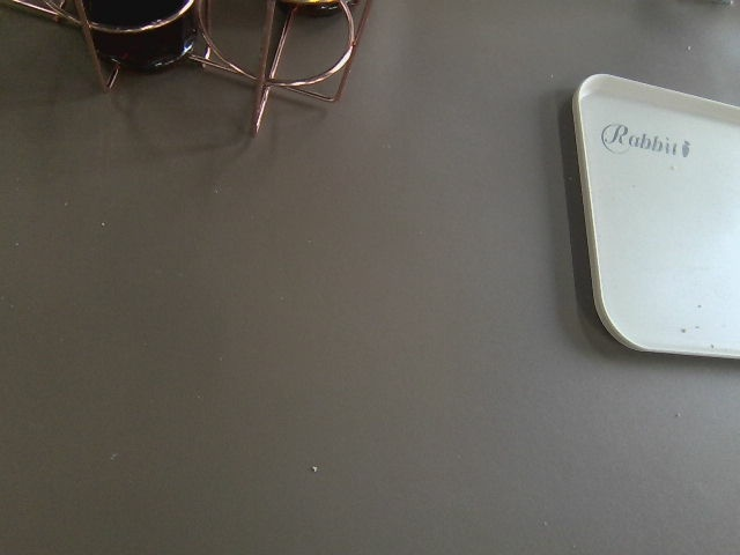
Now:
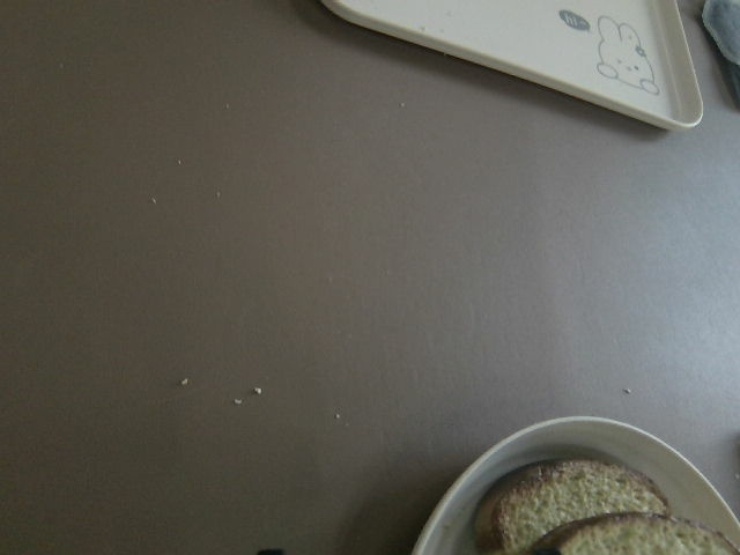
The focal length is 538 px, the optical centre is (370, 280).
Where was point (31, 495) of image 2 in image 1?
out of view
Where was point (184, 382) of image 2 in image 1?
out of view
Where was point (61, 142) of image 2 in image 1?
[473, 529]
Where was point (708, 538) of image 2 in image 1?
out of view
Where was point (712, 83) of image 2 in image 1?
out of view
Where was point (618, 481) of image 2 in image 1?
out of view
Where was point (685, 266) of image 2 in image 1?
out of view
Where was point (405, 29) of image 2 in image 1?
[678, 352]
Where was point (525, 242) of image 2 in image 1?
out of view
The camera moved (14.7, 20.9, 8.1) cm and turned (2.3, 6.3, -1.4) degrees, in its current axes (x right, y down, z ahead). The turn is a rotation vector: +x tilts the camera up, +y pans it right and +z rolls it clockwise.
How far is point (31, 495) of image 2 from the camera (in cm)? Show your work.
Match in image 1: out of view, so can't triangulate
Depth ~ 17.8 cm
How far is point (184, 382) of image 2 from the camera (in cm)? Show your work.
Match in image 1: out of view, so can't triangulate
Depth ~ 20.7 cm
